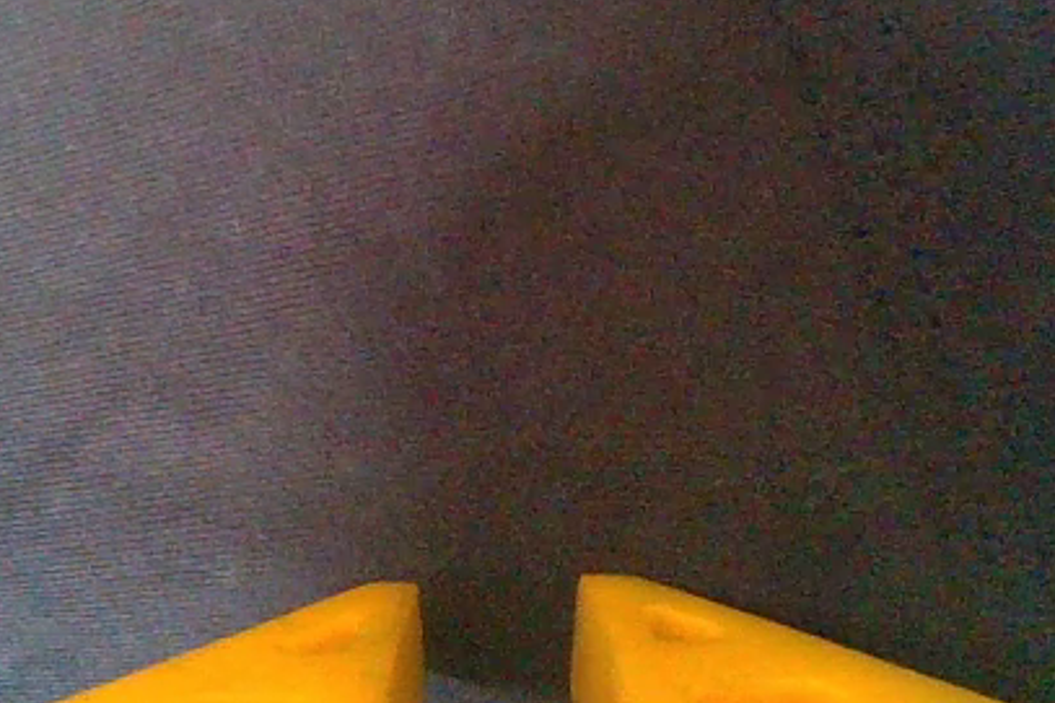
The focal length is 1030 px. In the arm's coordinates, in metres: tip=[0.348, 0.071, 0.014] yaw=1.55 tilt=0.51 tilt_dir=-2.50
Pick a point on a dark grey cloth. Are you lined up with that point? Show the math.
Dark grey cloth: at (304, 112)
Spot straight below the gripper: (513, 618)
Gap right in the picture ≈ -0.020 m
Gap up in the picture ≈ 0.048 m
Picture right, in the arm's axes = (cos(yaw), sin(yaw)) = (cos(1.55), sin(1.55)) = (0.021, 1.000)
Picture up, in the arm's axes = (-sin(yaw), cos(yaw)) = (-1.000, 0.021)
Move = gap right · picture right + gap up · picture up = -0.020 · (0.021, 1.000) + 0.048 · (-1.000, 0.021) = (-0.048, -0.019) m
New position = tip + move = (0.348, 0.071) + (-0.048, -0.019) = (0.300, 0.052) m
Distance to move = √((-0.048)² + (-0.019)²) = 0.052 m
Lined up (within 0.02 m)? 0.052 ≥ 0.02, so no
